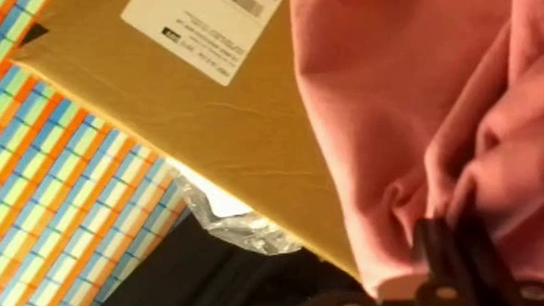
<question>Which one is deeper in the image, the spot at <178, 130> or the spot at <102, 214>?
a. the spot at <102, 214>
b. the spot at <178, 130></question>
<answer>a</answer>
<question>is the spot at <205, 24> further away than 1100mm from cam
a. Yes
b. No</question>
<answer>b</answer>
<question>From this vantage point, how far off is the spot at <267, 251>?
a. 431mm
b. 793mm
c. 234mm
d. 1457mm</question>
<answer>b</answer>
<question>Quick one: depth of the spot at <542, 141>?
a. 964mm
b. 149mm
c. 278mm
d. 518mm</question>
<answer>b</answer>
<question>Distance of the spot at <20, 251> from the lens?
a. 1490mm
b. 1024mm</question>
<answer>b</answer>
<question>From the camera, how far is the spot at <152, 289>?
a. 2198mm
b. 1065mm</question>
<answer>b</answer>
